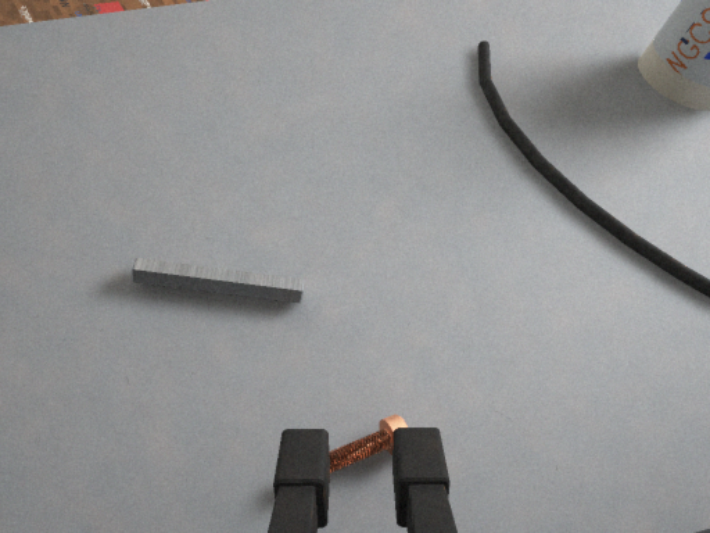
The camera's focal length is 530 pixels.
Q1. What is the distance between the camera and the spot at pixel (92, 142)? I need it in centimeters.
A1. 20.7 cm

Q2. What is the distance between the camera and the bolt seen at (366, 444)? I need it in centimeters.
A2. 15.4 cm

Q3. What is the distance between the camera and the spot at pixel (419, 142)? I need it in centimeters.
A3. 24.9 cm

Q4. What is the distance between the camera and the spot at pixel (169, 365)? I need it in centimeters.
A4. 16.3 cm

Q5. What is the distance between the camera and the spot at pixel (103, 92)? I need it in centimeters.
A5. 22.4 cm

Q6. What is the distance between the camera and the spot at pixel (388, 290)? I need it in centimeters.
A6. 19.7 cm

